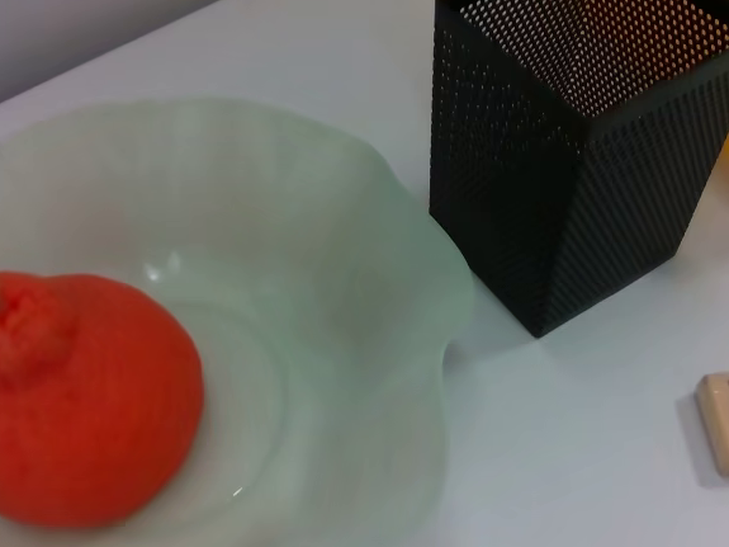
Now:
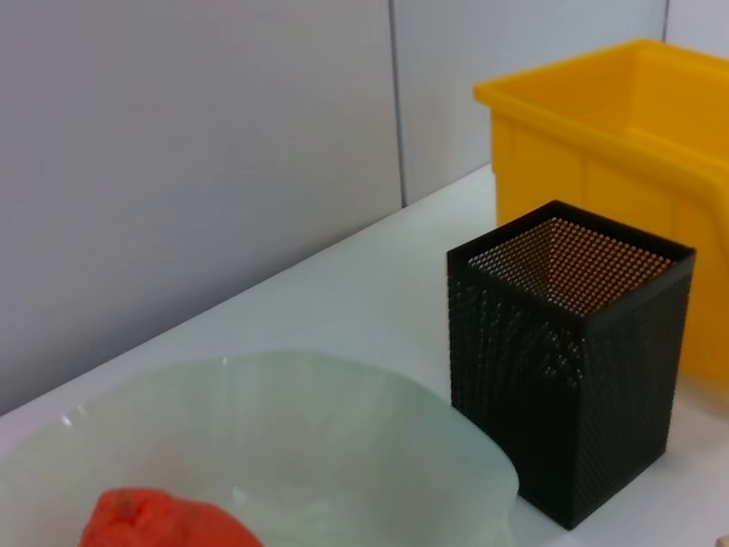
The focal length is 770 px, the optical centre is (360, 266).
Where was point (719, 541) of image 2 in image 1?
[706, 378]
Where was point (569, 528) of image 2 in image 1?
[538, 335]
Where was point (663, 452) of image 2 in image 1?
[672, 256]
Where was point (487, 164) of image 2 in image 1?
out of view
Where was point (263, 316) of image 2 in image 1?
[239, 33]
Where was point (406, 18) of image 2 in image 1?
out of view
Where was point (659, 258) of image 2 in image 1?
[724, 27]
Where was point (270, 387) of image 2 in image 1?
[216, 141]
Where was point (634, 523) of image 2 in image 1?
[615, 337]
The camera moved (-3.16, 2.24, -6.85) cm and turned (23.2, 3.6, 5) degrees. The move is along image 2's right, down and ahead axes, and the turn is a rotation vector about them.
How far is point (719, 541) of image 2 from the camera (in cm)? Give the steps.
Match in image 1: (706, 378)
Lens distortion: small
Without the rotation = (706, 378) rotated by (-23.2, -3.6, -5) degrees = (719, 693)
Parallax in y = 693 − 541 = 152 px
Pixels from centre = 693 − 266 = 427 px
Depth = (focal length × move down − pixels from centre × move ahead) ÷ parallax = (770 × 2.24 − 427 × (-6.85)) ÷ 152 = (1724.8 − (-2924.95)) ÷ 152 = 4649.75 ÷ 152 = 30.6 cm
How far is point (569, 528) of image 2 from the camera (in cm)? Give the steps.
Match in image 1: (538, 335)
Lens distortion: small
Without the rotation = (538, 335) rotated by (-23.2, -3.6, -5) degrees = (527, 660)
Parallax in y = 660 − 528 = 132 px
Pixels from centre = 660 − 266 = 394 px
Depth = (focal length × move down − pixels from centre × move ahead) ÷ parallax = (770 × 2.24 − 394 × (-6.85)) ÷ 132 = (1724.8 − (-2698.9)) ÷ 132 = 4423.7 ÷ 132 = 33.5 cm
